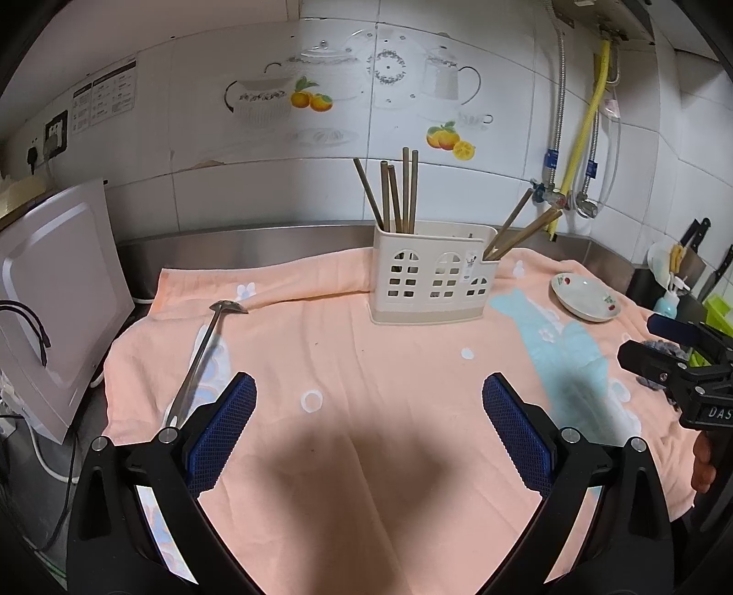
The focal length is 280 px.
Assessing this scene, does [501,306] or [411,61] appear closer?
[411,61]

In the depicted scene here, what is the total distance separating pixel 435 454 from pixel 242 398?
220 millimetres

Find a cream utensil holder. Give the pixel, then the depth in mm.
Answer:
(430, 274), 382 mm

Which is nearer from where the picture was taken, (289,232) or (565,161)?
(289,232)

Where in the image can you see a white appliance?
(59, 302)

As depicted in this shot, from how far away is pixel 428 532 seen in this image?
17.2cm

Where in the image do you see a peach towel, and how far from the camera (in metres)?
[366,366], 0.344 metres

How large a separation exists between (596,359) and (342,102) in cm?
59.3

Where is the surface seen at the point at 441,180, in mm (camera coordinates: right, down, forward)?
(129, -207, 465)

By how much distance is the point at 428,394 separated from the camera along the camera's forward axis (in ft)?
1.016

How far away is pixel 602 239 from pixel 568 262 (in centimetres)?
17.1

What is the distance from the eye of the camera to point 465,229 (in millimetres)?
421

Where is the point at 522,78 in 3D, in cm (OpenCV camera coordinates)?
(30.0, -42.8, 36.8)

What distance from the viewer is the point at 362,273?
0.468 metres

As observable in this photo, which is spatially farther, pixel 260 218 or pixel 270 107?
pixel 260 218

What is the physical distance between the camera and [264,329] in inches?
15.03

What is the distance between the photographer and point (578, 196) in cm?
50.4

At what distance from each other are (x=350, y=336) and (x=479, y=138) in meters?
0.416

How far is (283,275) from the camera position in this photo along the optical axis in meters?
0.449

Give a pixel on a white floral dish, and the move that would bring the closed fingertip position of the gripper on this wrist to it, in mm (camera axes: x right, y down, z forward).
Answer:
(587, 297), offset (506, -30, 381)

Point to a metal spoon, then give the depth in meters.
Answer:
(203,347), 0.307 meters

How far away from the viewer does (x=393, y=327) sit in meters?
0.415
